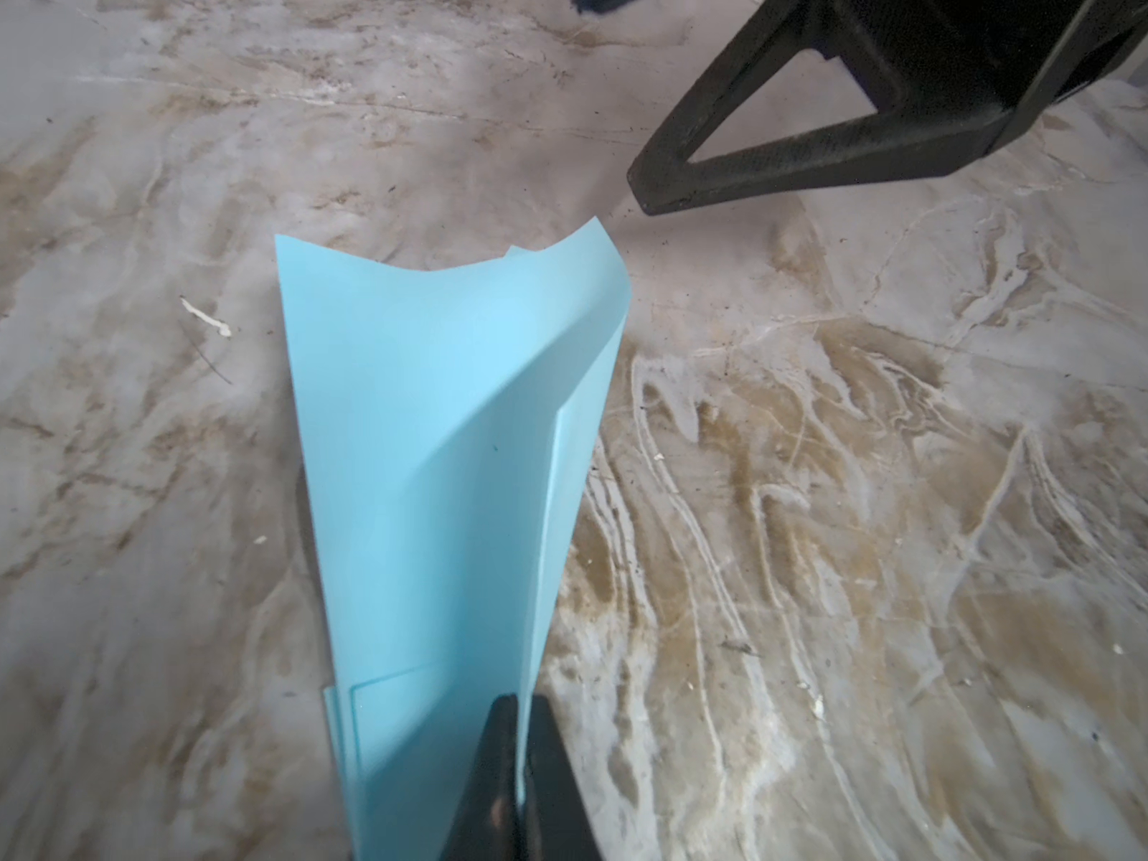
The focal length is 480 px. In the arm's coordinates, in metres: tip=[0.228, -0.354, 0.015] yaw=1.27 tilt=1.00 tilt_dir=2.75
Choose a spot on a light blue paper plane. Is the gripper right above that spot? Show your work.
Light blue paper plane: pixel (451, 372)
Where the gripper would land: (516, 734)
Error right in the picture ≈ -0.019 m
Error up in the picture ≈ 0.081 m
Picture right, in the arm's axes = (cos(yaw), sin(yaw)) = (cos(1.27), sin(1.27)) = (0.296, 0.955)
Picture up, in the arm's axes = (-sin(yaw), cos(yaw)) = (-0.955, 0.296)
Move = error right · picture right + error up · picture up = -0.019 · (0.296, 0.955) + 0.081 · (-0.955, 0.296) = (-0.083, 0.006) m
Goal = tip + move = (0.228, -0.354) + (-0.083, 0.006) = (0.145, -0.348) m
Distance to move = √((-0.083)² + 0.006²) = 0.083 m
Lined up (within 0.02 m)? 0.083 ≥ 0.02, so no
